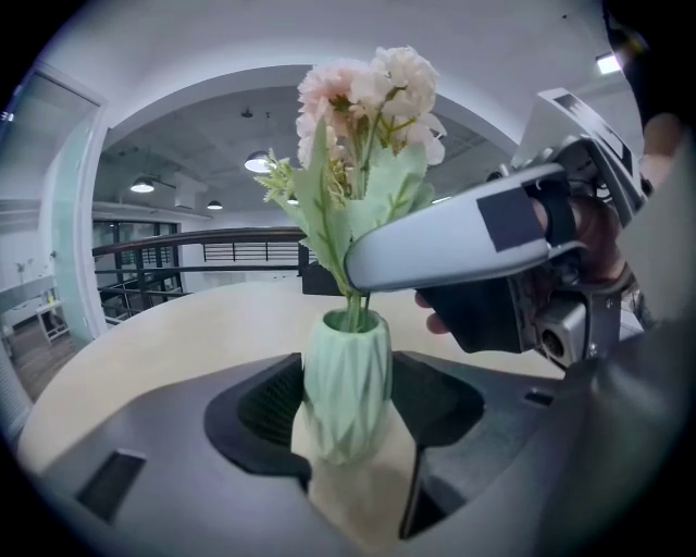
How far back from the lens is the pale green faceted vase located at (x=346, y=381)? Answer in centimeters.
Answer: Around 6.8 centimeters.
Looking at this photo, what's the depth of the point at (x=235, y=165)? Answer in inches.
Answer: Around 134.4 inches.
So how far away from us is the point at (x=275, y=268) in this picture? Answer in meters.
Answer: Around 0.947 meters.
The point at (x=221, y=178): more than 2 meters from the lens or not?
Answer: Yes.
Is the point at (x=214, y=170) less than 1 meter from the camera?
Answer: No.
